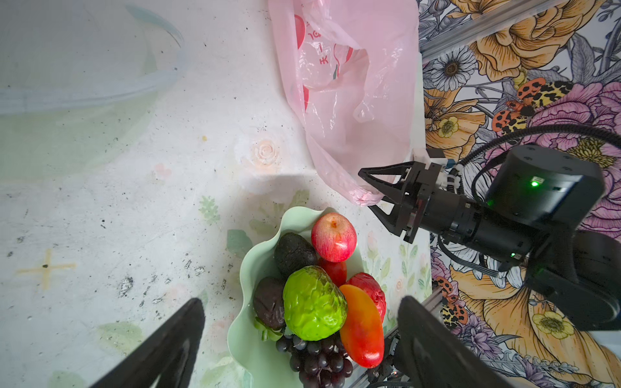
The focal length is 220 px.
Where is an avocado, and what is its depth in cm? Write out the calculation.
Location: (294, 252)
Endpoints: (275, 260), (311, 244)
Apparent size = √((311 - 275)² + (260 - 244)²) = 39 px
Physical size ≈ 5.3 cm
Distance = focal length × physical size / apparent size = 220 × 5.3 / 39 = 29.9 cm
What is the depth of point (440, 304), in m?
0.72
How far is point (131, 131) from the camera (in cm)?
22.8
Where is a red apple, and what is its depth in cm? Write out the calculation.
Location: (333, 235)
Endpoints: (317, 221), (351, 254)
Apparent size = √((351 - 317)² + (254 - 221)²) = 47 px
Physical size ≈ 6.1 cm
Distance = focal length × physical size / apparent size = 220 × 6.1 / 47 = 28.6 cm
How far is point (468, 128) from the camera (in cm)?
65.6
